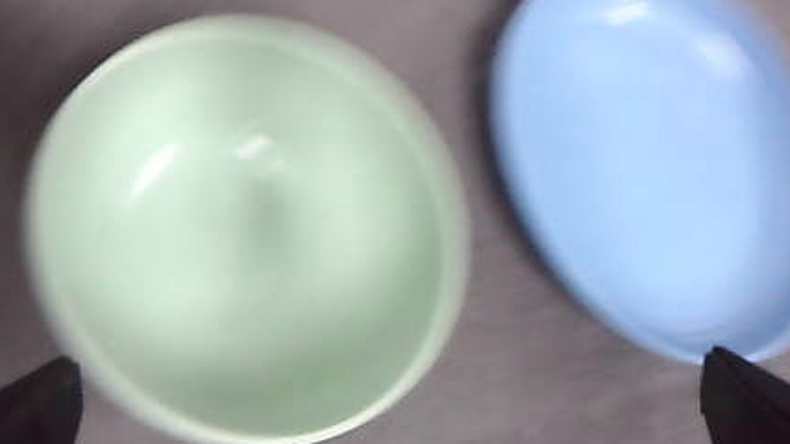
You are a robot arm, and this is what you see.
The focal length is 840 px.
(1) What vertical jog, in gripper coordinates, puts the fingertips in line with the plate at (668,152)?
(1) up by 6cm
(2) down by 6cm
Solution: (2) down by 6cm
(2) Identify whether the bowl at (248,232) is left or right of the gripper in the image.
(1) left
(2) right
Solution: (1) left
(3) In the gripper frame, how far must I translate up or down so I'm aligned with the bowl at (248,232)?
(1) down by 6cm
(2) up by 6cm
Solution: (1) down by 6cm
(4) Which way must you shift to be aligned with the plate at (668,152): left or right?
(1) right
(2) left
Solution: (1) right
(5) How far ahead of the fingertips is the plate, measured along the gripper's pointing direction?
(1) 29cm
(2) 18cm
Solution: (1) 29cm
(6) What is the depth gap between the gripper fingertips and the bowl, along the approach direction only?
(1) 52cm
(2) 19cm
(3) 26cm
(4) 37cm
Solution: (2) 19cm
